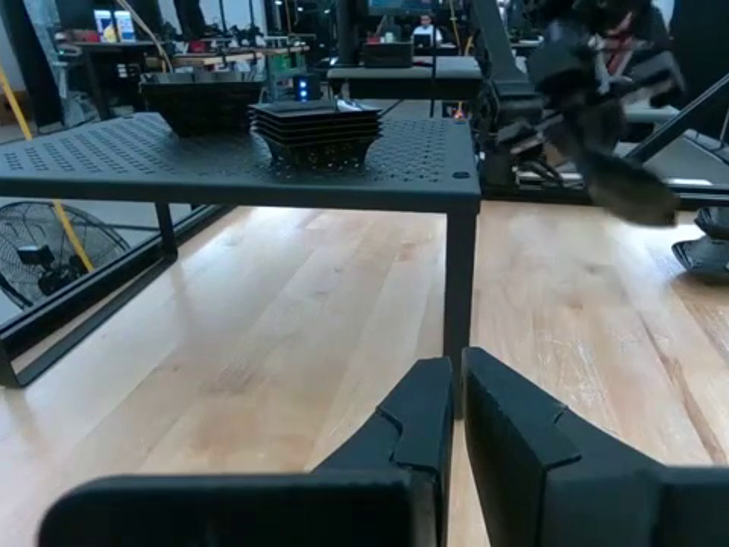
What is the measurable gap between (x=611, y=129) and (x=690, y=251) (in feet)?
0.526

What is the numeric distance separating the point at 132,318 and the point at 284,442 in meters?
0.230

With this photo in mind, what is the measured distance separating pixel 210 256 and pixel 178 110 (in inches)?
9.45

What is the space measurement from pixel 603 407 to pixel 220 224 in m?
0.533

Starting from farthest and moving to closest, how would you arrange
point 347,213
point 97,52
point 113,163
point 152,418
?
point 97,52 > point 347,213 > point 152,418 > point 113,163

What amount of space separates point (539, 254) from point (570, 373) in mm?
222

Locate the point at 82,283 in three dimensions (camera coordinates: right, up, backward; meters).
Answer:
(-0.269, -0.010, -0.492)

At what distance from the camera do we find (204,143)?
35.0 centimetres

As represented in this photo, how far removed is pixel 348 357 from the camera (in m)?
0.396

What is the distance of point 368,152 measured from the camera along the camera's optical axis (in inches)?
12.93

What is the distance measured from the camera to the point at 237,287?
1.679 ft

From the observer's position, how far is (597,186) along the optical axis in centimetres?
45.6

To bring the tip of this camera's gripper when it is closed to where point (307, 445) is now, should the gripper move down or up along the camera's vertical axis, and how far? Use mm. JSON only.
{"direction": "down", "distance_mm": 89}

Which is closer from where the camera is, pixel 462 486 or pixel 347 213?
pixel 462 486

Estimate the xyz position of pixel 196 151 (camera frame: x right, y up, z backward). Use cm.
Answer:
(-10.8, 7.9, -33.0)

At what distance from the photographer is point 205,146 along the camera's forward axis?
13.56 inches

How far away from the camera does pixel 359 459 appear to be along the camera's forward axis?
0.061 m

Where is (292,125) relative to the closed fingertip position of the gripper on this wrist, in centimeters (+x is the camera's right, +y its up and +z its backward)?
(-5.9, 10.4, -17.4)

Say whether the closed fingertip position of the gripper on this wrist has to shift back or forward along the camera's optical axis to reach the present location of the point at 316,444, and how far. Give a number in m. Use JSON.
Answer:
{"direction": "forward", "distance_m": 0.206}

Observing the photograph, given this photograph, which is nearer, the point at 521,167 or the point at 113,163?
the point at 113,163

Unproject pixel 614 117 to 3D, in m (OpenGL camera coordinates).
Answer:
(0.249, 0.155, -0.471)

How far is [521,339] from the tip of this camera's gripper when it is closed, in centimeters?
31.8

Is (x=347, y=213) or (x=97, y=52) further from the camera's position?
(x=97, y=52)

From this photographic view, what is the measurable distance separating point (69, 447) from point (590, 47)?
20.43 inches

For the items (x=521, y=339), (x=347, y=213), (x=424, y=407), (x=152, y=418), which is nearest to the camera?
(x=424, y=407)

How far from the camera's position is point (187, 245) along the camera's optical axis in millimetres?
621

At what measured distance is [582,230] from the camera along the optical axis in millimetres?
616
